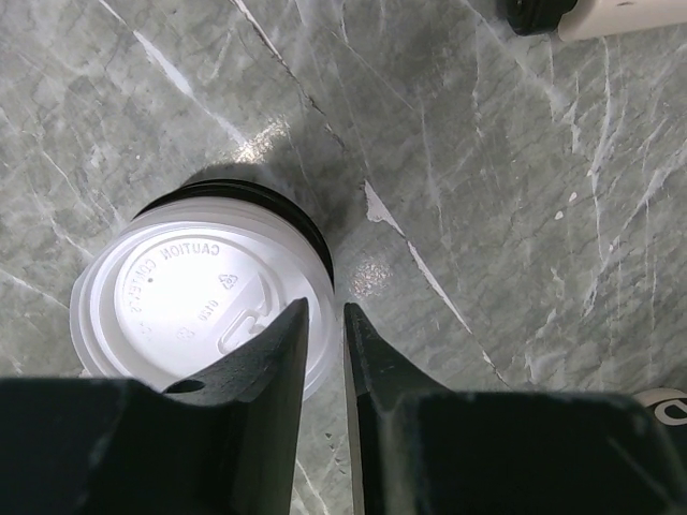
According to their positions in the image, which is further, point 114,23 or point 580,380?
point 580,380

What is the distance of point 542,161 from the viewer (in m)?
0.20

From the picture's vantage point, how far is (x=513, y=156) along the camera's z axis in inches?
7.69

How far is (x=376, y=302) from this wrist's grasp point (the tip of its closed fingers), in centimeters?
7.2

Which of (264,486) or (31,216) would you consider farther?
(31,216)

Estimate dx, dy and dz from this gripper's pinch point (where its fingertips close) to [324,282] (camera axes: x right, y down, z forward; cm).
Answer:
(-0.1, -0.9, 0.9)

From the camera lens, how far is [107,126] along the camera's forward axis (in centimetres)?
18.0

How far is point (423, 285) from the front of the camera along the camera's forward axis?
0.706 ft

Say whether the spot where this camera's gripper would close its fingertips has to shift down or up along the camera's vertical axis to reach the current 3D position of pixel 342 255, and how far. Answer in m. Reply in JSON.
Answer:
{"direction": "up", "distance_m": 0.020}

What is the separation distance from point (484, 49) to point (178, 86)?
0.13 m

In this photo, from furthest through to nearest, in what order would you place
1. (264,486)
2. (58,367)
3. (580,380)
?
(580,380)
(58,367)
(264,486)

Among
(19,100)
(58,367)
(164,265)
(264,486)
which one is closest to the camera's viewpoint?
(264,486)

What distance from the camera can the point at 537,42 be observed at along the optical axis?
0.588ft

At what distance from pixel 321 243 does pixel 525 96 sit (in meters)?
0.11

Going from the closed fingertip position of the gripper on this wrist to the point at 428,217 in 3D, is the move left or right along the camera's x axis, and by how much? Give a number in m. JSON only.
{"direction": "right", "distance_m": 0.048}

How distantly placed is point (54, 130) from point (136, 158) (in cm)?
3.5

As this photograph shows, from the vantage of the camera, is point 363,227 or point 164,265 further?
point 363,227

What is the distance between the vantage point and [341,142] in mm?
189

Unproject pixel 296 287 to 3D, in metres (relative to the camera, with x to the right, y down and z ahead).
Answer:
(-0.017, 0.010, 0.157)

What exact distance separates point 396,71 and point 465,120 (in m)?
0.04

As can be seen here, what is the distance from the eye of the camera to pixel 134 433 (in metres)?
0.03

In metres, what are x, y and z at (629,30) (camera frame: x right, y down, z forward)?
(0.112, -0.090, 0.162)

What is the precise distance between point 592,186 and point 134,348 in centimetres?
21.8

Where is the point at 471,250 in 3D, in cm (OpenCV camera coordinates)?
(6.5, -0.5, 21.0)

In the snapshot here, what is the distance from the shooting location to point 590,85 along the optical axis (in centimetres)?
18.6

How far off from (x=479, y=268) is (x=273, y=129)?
12.1 cm

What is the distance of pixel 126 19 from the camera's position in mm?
167
